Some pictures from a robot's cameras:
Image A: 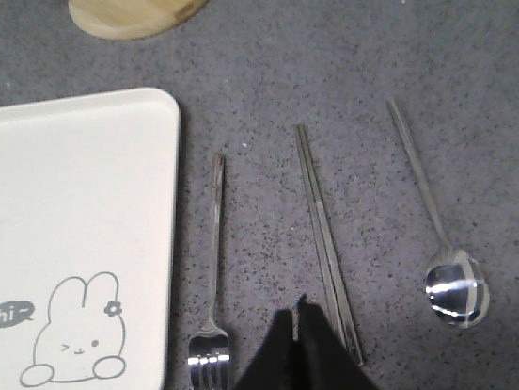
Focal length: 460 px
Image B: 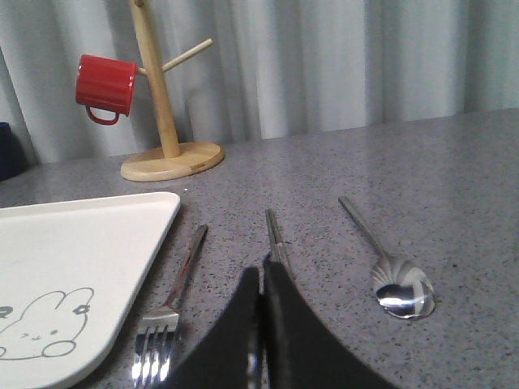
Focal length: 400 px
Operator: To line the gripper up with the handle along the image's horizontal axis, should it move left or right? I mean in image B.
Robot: Left
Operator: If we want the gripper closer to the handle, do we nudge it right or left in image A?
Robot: Right
